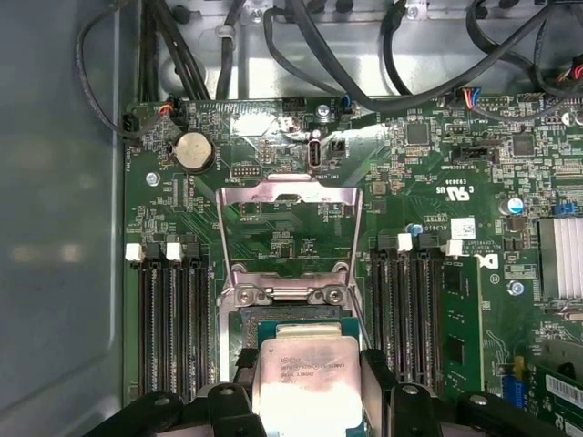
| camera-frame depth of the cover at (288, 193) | 19.4 cm |
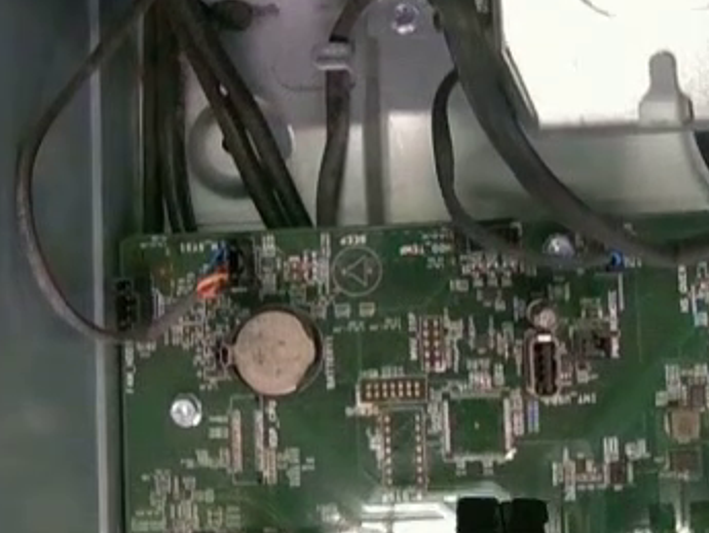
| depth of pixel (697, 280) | 19.5 cm |
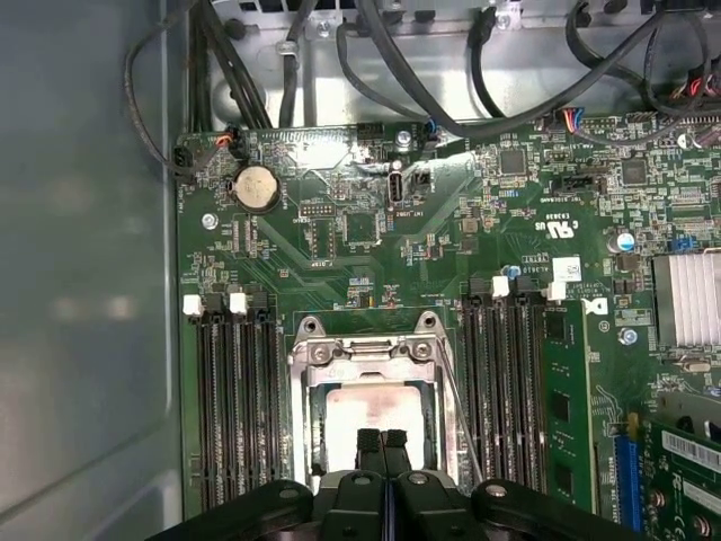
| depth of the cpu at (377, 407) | 20.0 cm |
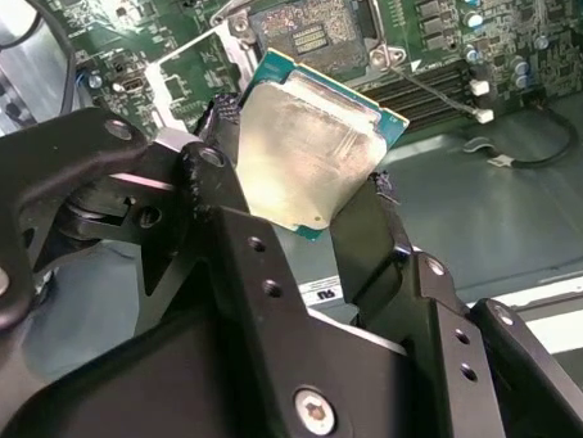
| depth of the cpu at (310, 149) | 14.5 cm |
